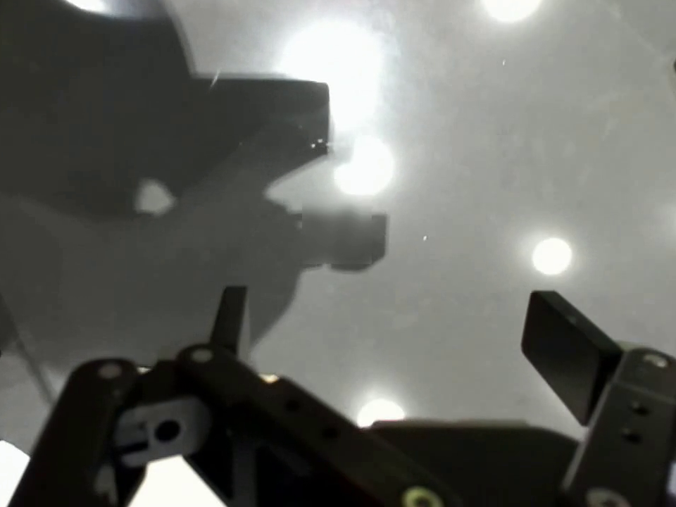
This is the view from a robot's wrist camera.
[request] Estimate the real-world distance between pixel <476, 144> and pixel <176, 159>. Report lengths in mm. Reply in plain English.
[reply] distance from pixel <476, 144> to pixel <176, 159> is roughly 208 millimeters
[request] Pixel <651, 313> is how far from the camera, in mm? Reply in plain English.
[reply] The distance between the lens and pixel <651, 313> is 435 millimeters.
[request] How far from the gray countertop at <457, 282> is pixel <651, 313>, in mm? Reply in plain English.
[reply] The distance separating pixel <651, 313> and the gray countertop at <457, 282> is roughly 165 millimeters.
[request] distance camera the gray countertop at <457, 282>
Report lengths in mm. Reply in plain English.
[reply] In this image, the depth of the gray countertop at <457, 282> is roughly 401 millimeters.
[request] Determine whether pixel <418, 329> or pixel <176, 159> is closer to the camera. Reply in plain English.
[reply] Depth-wise, of pixel <418, 329> and pixel <176, 159>, the nearer is pixel <176, 159>.
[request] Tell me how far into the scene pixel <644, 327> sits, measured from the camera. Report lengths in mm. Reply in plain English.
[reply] In camera coordinates, pixel <644, 327> has a depth of 438 millimeters.
